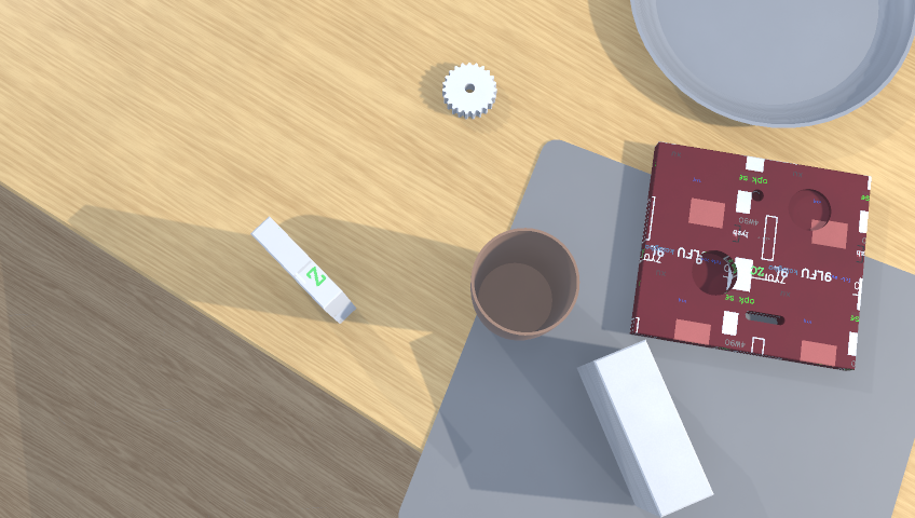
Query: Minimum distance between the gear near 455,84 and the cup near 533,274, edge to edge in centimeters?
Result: 9.0 cm.
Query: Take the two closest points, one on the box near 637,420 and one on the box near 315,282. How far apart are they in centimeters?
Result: 13.2 cm.
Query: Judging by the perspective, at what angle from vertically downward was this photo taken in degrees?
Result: 10°.
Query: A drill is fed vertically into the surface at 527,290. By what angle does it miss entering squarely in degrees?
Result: 0°.
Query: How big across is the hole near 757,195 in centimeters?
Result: 0.7 cm.
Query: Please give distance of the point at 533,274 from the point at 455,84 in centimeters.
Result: 12.4 cm.
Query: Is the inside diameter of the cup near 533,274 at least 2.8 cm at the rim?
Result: Yes.
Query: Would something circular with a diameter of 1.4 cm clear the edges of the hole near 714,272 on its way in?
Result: Yes.
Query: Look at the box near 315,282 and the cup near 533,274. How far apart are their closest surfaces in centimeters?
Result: 6.5 cm.
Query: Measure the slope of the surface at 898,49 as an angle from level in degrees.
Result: 42°.
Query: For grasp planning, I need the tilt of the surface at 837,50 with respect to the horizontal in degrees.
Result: 0°.
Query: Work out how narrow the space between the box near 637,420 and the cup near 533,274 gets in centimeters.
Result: 2.5 cm.
